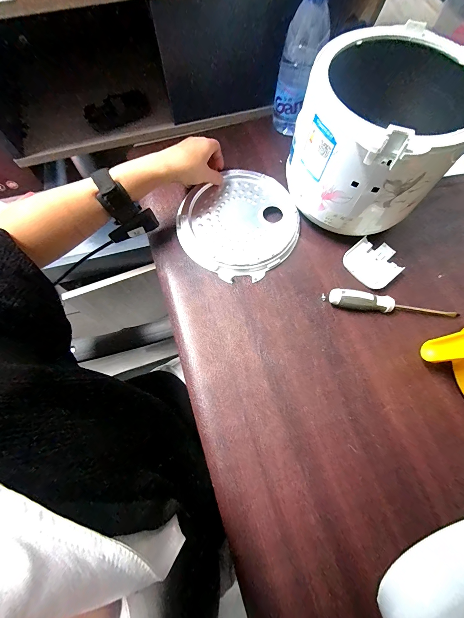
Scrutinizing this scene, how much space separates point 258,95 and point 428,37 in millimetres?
270

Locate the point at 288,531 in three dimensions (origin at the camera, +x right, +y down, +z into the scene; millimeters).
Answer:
(64, 253, 303)

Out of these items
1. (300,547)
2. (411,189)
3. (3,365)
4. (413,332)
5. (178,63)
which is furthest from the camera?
(178,63)

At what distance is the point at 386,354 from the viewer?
381 millimetres

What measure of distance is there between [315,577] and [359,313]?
0.320 metres

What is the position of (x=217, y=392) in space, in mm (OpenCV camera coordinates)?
(-19, 111, 356)

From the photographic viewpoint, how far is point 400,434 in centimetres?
33.8

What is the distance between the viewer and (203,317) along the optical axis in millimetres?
394

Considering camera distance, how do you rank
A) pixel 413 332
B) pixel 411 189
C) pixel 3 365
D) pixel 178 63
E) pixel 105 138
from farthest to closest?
pixel 105 138 > pixel 178 63 > pixel 413 332 > pixel 411 189 > pixel 3 365

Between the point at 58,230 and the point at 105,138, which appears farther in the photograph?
the point at 105,138

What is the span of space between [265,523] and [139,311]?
0.549 meters

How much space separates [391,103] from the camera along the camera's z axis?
382 mm

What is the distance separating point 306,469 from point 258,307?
217 mm

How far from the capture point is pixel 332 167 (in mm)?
331

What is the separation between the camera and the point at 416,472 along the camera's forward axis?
0.317 meters

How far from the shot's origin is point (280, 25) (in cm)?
42.7

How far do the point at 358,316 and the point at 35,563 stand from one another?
40.4cm

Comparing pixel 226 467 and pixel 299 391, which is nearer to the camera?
pixel 226 467

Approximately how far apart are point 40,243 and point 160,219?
0.183m

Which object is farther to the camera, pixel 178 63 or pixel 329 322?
pixel 178 63

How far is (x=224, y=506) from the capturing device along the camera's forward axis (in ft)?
1.019

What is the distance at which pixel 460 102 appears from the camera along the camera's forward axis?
34.5cm

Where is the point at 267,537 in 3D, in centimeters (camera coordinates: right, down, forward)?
(4.0, 25.7, 30.1)
